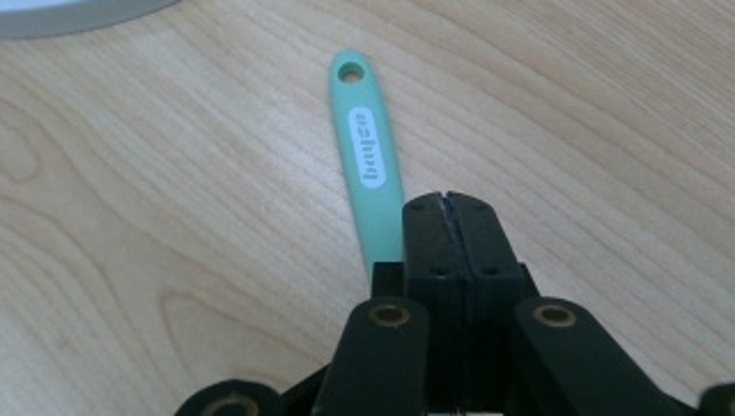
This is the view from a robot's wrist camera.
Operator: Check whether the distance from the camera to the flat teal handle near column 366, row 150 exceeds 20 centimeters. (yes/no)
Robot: No.
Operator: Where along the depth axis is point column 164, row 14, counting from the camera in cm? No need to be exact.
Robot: 16 centimeters.
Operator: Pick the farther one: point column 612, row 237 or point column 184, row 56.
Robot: Point column 184, row 56.
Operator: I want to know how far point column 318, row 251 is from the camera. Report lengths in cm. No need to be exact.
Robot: 13 centimeters.
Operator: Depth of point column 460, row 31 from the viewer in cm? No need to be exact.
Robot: 15 centimeters.
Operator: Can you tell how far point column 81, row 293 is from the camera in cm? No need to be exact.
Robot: 13 centimeters.
